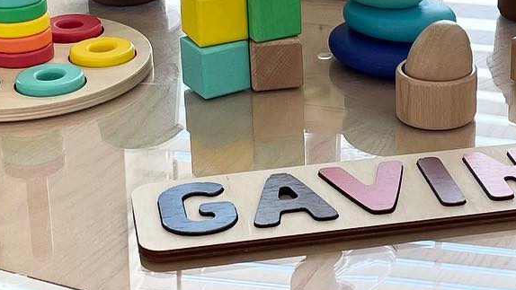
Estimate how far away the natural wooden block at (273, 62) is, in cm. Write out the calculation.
Edges: (276, 40), (276, 91)
Actual size ≈ 4.3 cm
Apparent size = 91 - 40 = 51 px
Focal length ≈ 1280 px
Depth = focal length · actual size / apparent size = 1280 · 4.3 / 51 = 107.9 cm
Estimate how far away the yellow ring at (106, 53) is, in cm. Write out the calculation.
Edges: (68, 56), (136, 51)
Actual size ≈ 5.9 cm
Apparent size = √((136 - 68)² + (56 - 51)²) = 68 px
Depth = focal length · actual size / apparent size = 1280 · 5.9 / 68 = 111.1 cm
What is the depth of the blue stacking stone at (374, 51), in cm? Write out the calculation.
Edges: (328, 37), (404, 60)
Actual size ≈ 6.7 cm
Apparent size = √((404 - 328)² + (60 - 37)²) = 79 px
Depth = focal length · actual size / apparent size = 1280 · 6.7 / 79 = 108.6 cm
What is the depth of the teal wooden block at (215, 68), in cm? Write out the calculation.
Edges: (181, 68), (250, 68)
Actual size ≈ 5.7 cm
Apparent size = 250 - 181 = 69 px
Depth = focal length · actual size / apparent size = 1280 · 5.7 / 69 = 105.7 cm
